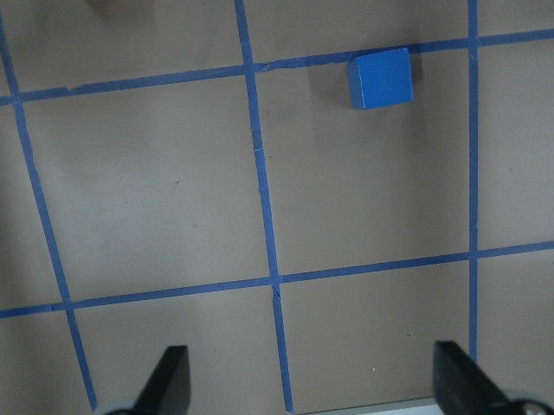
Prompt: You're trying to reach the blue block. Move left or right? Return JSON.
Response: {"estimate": "right"}

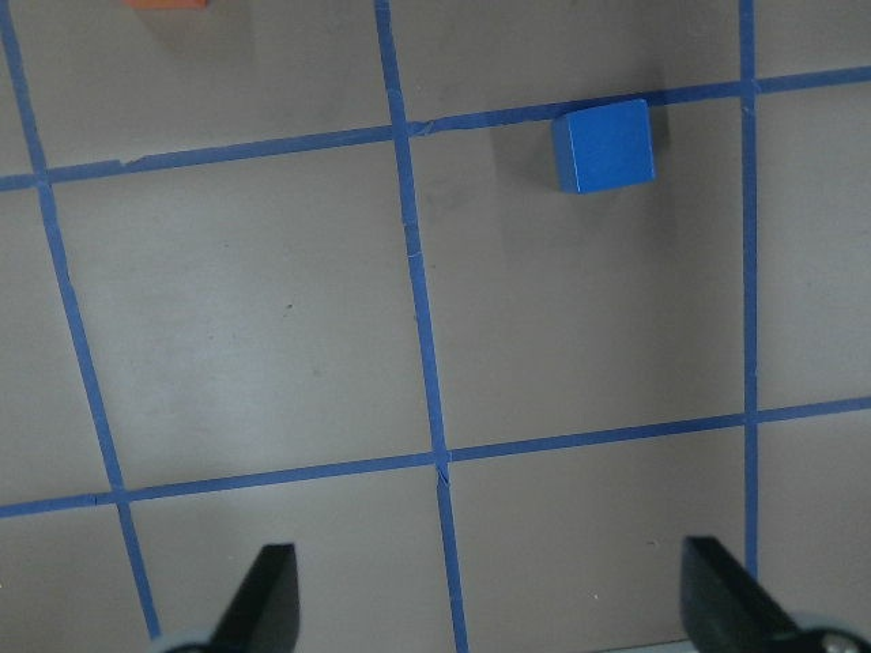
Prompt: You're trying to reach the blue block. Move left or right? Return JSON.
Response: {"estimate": "right"}

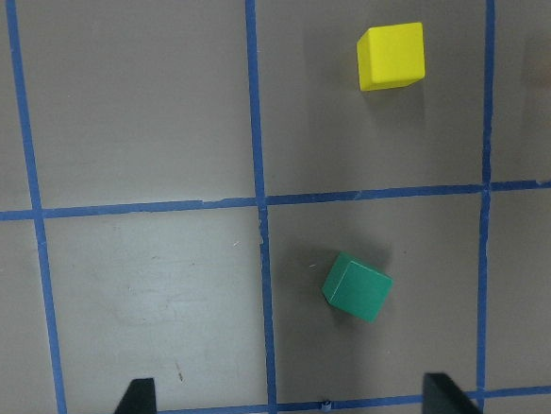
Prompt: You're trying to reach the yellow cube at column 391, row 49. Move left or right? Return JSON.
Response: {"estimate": "right"}

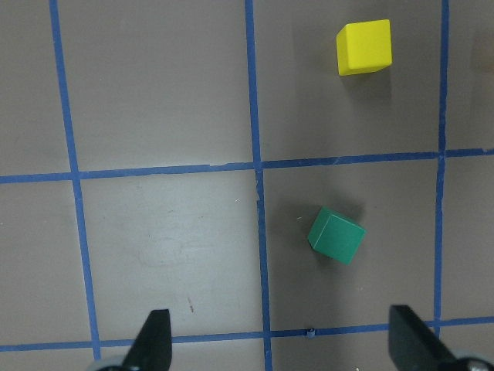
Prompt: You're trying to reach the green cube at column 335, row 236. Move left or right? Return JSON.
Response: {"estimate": "right"}

